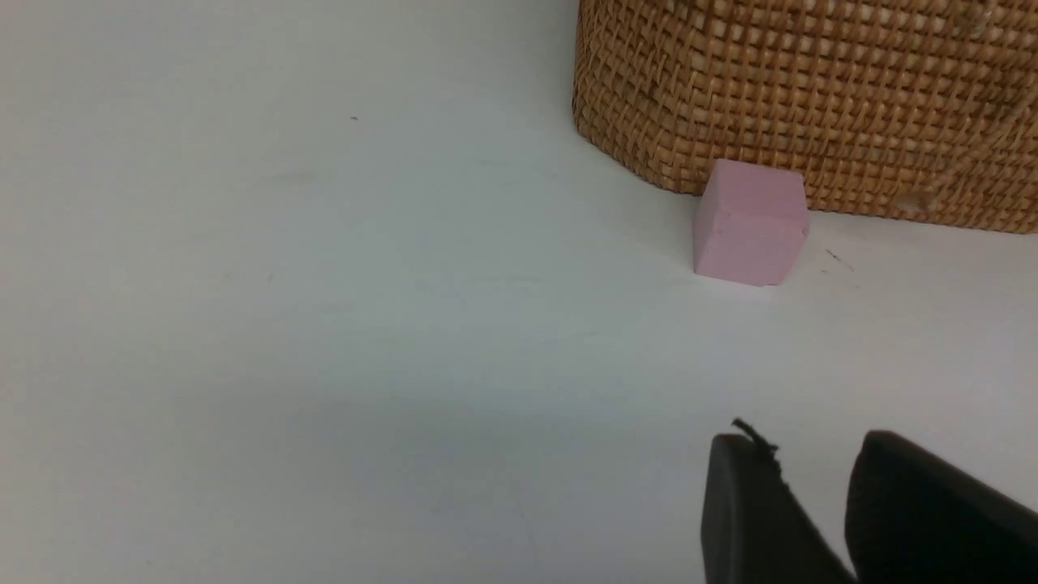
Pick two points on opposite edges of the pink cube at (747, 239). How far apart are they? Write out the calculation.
Actual size ≈ 4.8 cm
Endpoints: (740, 282), (761, 166)
Size in pixels = √((761 - 740)² + (282 - 166)²) = 118 px
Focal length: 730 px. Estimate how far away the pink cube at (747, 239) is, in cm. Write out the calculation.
Depth = focal length × actual size / size in pixels = 730 × 4.8 / 118 = 29.7 cm
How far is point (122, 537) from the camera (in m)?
0.209
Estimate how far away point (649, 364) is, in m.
0.275
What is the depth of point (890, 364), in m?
0.291
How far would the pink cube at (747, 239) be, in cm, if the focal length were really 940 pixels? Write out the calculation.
Depth = focal length × actual size / size in pixels = 940 × 4.8 / 118 = 38.2 cm
